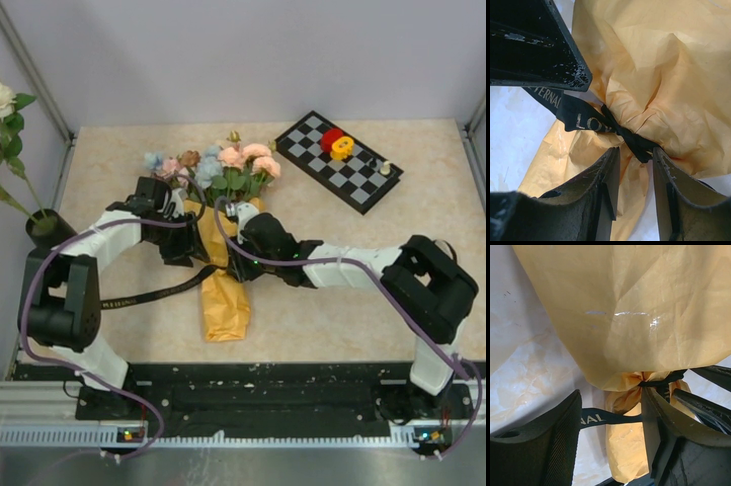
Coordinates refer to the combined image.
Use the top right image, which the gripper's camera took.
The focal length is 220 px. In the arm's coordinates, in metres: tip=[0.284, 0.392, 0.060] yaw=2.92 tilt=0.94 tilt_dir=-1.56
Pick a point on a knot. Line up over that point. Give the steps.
Knot: at (629, 135)
Where the gripper would land: (637, 151)
Offset right in the image ≈ -0.004 m
Offset up in the image ≈ 0.011 m
Image right, in the arm's axes = (cos(yaw), sin(yaw)) = (cos(2.92), sin(2.92)) = (-0.976, 0.220)
Image up, in the arm's axes = (-sin(yaw), cos(yaw)) = (-0.220, -0.976)
Move = offset right × image right + offset up × image up = -0.004 × (-0.976, 0.220) + 0.011 × (-0.220, -0.976) = (0.001, -0.012) m
Goal = tip + move = (0.284, 0.392) + (0.001, -0.012) = (0.285, 0.380) m
Length of the move = √(0.001² + (-0.012)²) = 0.012 m
Already lined up (within 0.02 m)? 0.012 < 0.02, so yes
